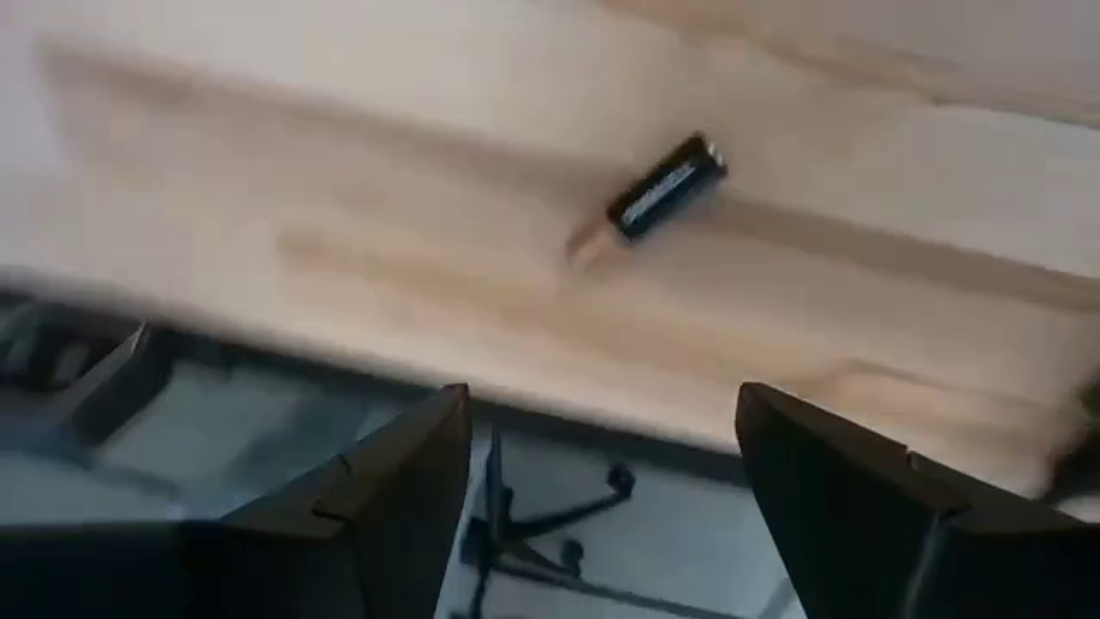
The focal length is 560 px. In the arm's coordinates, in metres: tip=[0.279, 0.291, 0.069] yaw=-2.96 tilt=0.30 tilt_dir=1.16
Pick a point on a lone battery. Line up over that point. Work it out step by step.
Lone battery: pixel (667, 189)
Where the gripper would land: (641, 242)
Error right in the picture ≈ 0.005 m
Error up in the picture ≈ 0.017 m
Picture right, in the arm's axes = (cos(yaw), sin(yaw)) = (cos(-2.96), sin(-2.96)) = (-0.984, -0.181)
Picture up, in the arm's axes = (-sin(yaw), cos(yaw)) = (0.181, -0.984)
Move = error right · picture right + error up · picture up = 0.005 · (-0.984, -0.181) + 0.017 · (0.181, -0.984) = (-0.002, -0.018) m
Goal = tip + move = (0.279, 0.291) + (-0.002, -0.018) = (0.277, 0.273) m
Length of the move = √((-0.002)² + (-0.018)²) = 0.018 m
Lined up to begin with (within 0.02 m)? 0.018 < 0.02, so yes
